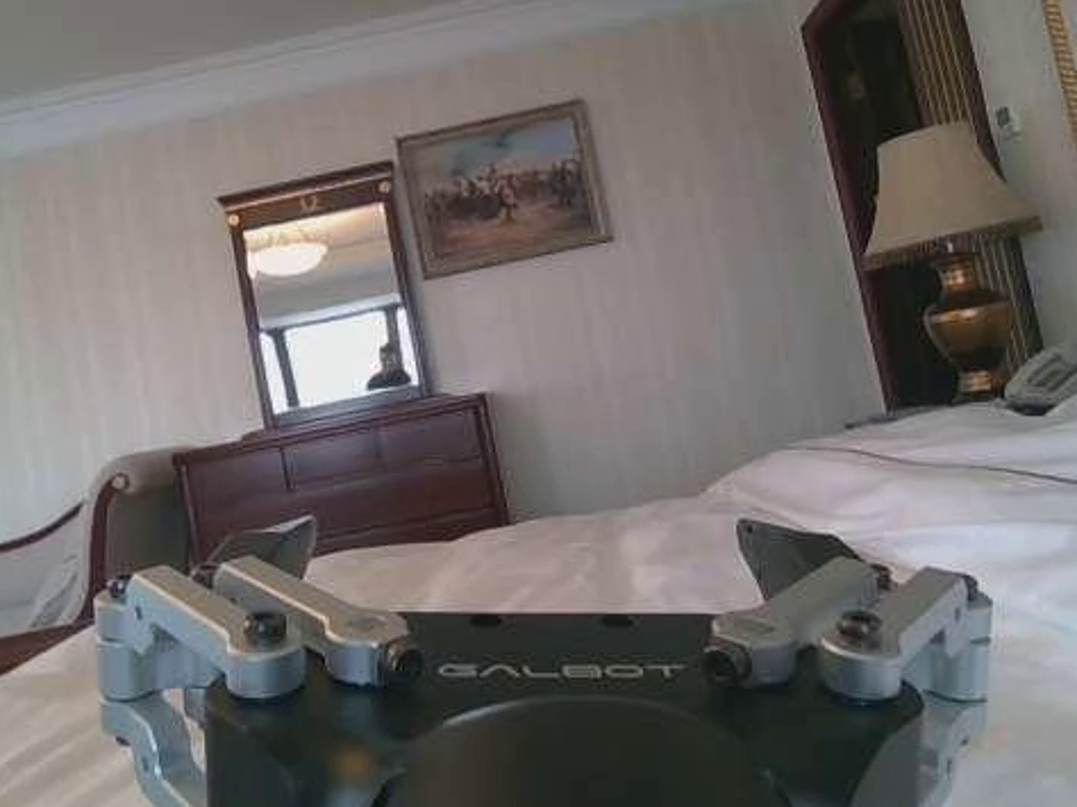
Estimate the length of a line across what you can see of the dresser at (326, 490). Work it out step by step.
Physical span ≈ 109.4 cm
Edge pixels: (188, 518), (496, 456)
Apparent span = √((496 − 188)² + (518 − 456)²) = 314 px
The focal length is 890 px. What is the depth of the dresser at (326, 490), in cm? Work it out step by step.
Distance = focal length × physical span / apparent span = 890 × 109.4 / 314 = 310.1 cm
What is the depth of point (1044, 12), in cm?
203.1
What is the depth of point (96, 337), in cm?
358.0
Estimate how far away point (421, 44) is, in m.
3.605
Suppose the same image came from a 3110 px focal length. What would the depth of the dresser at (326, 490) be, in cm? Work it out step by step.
Distance = focal length × physical span / apparent span = 3110 × 109.4 / 314 = 1083.5 cm
